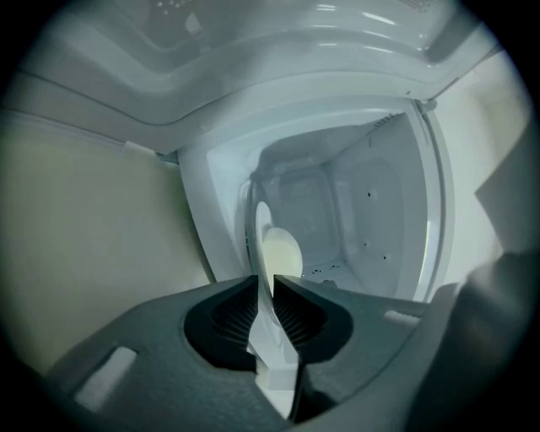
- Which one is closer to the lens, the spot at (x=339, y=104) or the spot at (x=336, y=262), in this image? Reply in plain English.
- That would be the spot at (x=339, y=104).
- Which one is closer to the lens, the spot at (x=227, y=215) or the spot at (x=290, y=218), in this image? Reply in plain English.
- That would be the spot at (x=227, y=215).
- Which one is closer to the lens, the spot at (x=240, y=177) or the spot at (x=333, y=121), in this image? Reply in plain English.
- That would be the spot at (x=333, y=121).
